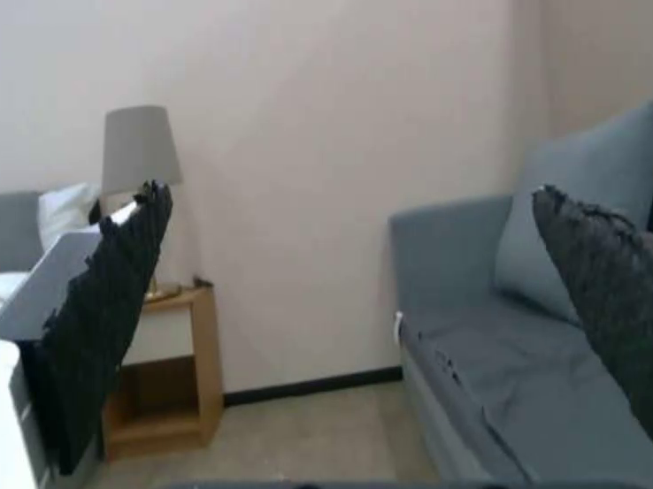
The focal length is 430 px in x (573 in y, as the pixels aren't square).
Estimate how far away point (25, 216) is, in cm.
169.8
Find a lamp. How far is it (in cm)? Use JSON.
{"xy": [140, 156], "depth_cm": 167.0}
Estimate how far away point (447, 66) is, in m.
1.942
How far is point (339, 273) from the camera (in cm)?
196.4
